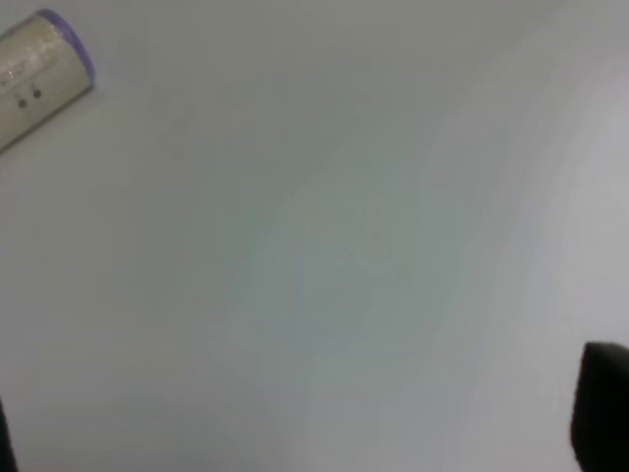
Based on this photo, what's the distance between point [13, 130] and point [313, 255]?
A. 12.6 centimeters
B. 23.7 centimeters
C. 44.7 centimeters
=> B
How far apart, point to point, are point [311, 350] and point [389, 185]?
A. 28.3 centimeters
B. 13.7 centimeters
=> B
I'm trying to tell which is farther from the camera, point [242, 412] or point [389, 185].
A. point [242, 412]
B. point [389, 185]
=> B
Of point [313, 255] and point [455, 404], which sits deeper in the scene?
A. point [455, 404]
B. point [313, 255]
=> B
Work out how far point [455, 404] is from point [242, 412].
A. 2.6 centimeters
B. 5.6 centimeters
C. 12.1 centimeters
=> C
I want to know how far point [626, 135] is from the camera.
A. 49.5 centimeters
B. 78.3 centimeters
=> A
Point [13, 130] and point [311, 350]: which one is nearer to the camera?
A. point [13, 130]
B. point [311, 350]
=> B
